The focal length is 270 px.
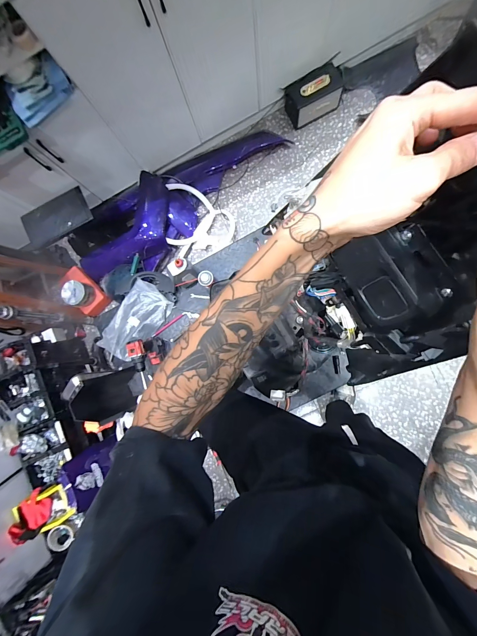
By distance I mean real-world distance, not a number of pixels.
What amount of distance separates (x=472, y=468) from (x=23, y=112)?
5.390ft

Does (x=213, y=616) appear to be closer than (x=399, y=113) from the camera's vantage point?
No

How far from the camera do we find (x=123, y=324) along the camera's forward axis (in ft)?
4.012

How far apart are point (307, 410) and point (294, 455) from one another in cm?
85.3

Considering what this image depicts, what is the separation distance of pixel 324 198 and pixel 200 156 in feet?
5.180

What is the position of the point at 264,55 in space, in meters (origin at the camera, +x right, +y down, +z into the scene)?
(0.114, -1.146, 1.184)

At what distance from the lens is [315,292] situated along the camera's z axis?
0.423 meters

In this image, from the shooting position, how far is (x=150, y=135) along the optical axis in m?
1.368

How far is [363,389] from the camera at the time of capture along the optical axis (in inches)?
50.95

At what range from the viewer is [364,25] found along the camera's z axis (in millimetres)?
1191

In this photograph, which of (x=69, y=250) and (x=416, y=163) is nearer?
(x=416, y=163)

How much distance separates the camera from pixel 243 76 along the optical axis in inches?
49.03

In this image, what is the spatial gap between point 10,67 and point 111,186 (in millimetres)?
620

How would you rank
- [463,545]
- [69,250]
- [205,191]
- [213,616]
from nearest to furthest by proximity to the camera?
[213,616]
[463,545]
[205,191]
[69,250]

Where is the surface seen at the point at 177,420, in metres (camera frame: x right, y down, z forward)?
(-0.058, 0.097, 0.257)

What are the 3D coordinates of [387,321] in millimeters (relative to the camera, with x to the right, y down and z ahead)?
(169, 4, 306)

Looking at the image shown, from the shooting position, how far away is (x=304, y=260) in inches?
8.29

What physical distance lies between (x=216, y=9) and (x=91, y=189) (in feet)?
3.333

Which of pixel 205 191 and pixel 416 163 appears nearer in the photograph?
pixel 416 163

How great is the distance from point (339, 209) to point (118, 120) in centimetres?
147.0

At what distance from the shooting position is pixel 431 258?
0.870ft

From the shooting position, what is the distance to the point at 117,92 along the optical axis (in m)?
1.144

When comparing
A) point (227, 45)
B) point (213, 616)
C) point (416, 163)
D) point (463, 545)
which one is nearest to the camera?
point (416, 163)
